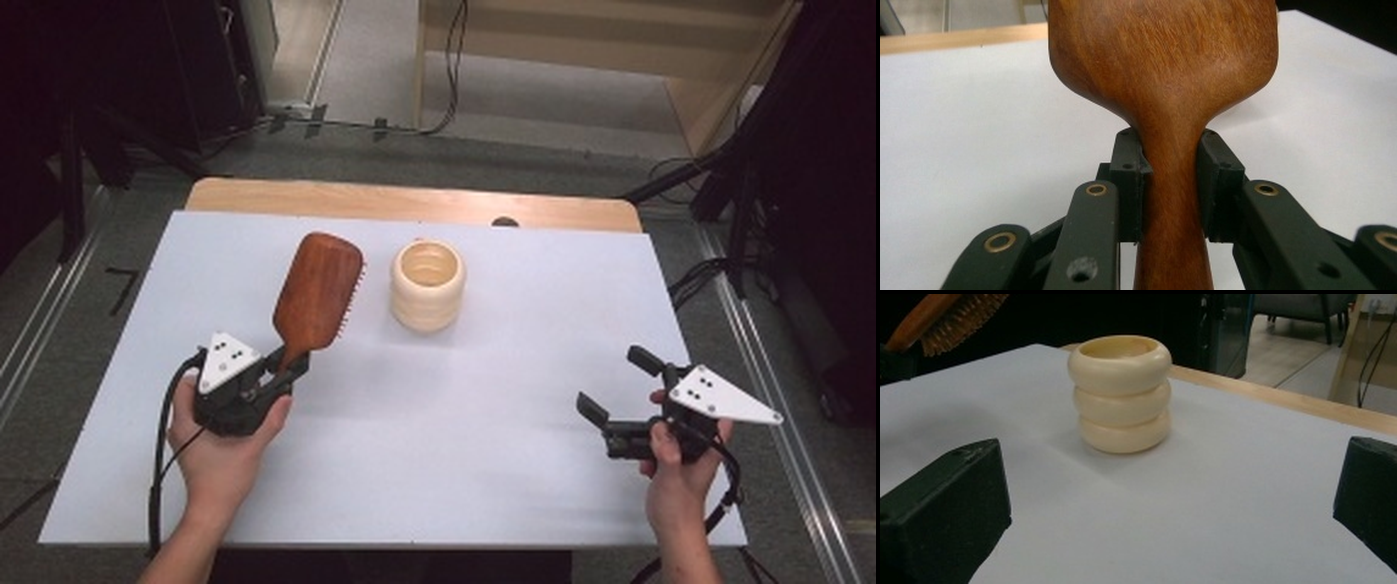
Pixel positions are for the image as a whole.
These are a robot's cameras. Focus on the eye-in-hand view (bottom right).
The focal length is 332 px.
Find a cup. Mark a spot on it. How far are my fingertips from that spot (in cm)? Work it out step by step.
Where the fingertips would meet: pixel (1174, 481), depth ≈ 11.2 cm
Cup: pixel (1121, 392), depth ≈ 30.4 cm
Forward = object depth - fingertip depth = 30.4 - 11.2 = 19.2 cm
Right of the fingertips ≈ -3.2 cm
Down from the fingertips ≈ -6.7 cm
Straight-line distance = sqrt(forward^2 + right^2 + down^2) = sqrt(19.2^2 + (-3.2)^2 + (-6.7)^2) = 20.6 cm
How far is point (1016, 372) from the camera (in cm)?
57.3
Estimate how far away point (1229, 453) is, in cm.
34.4
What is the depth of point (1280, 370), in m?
2.467
